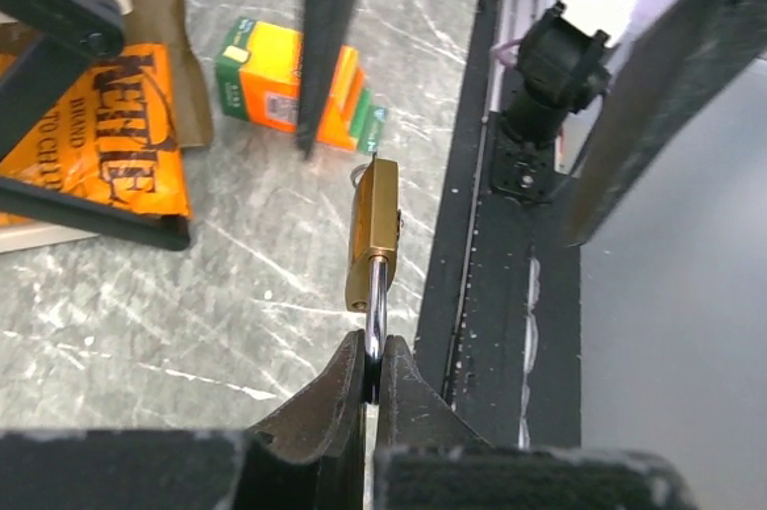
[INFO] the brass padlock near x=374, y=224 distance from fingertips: 37 mm
